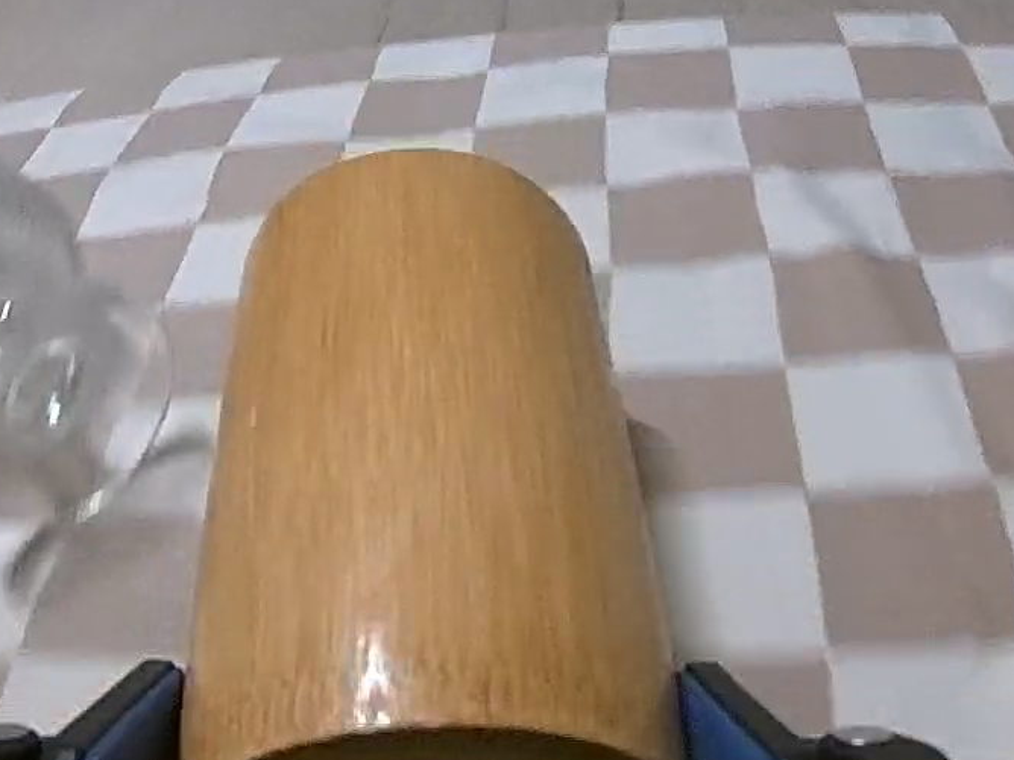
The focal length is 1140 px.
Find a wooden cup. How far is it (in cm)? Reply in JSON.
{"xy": [427, 681], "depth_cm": 11.5}
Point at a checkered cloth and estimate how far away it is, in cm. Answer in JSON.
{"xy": [873, 251], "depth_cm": 27.6}
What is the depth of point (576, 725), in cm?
11.4
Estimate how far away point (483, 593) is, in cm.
12.3
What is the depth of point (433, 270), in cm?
16.1
